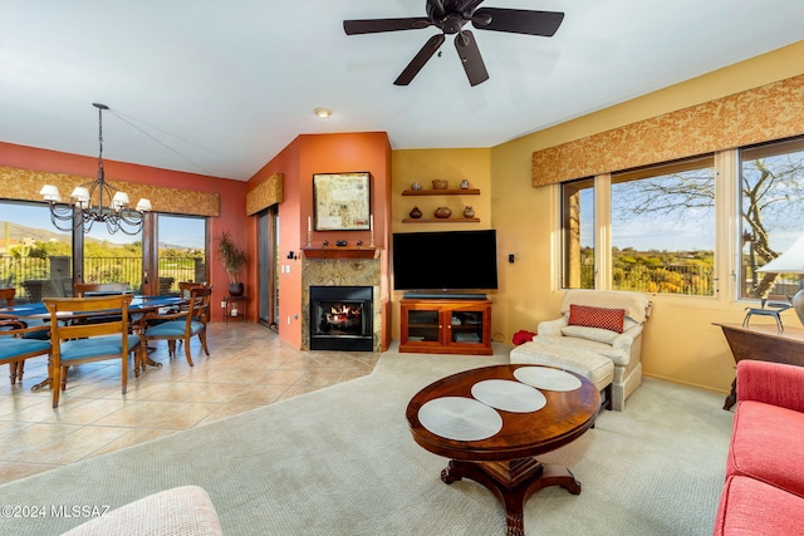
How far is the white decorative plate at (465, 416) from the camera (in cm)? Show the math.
Edges: (417, 416), (502, 421)
Real span ≈ 38.9 cm
Span in pixels = √((502 − 417)² + (421 − 416)²) = 85 px
Focal length ≈ 300 px
Distance = focal length × real span ÷ span in pixels = 300 × 38.9 ÷ 85 = 137.3 cm
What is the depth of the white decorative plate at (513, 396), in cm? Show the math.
Edges: (470, 390), (546, 402)
Real span ≈ 40.5 cm
Span in pixels = √((546 − 470)² + (402 − 390)²) = 77 px
Distance = focal length × real span ÷ span in pixels = 300 × 40.5 ÷ 77 = 157.8 cm
